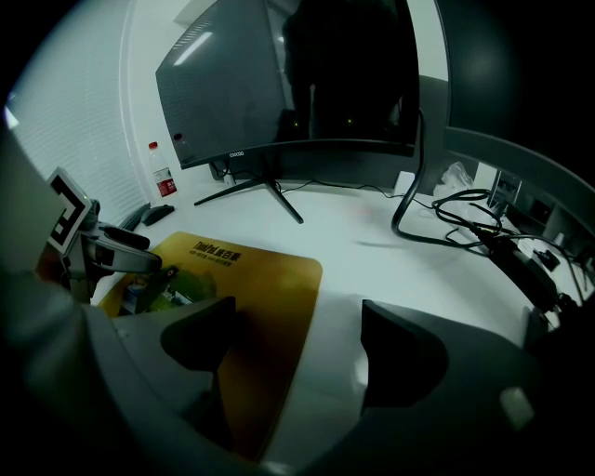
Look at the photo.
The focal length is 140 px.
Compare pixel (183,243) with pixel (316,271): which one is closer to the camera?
pixel (316,271)
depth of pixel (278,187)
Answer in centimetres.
36.1 cm
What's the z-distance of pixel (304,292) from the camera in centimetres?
11.8 cm
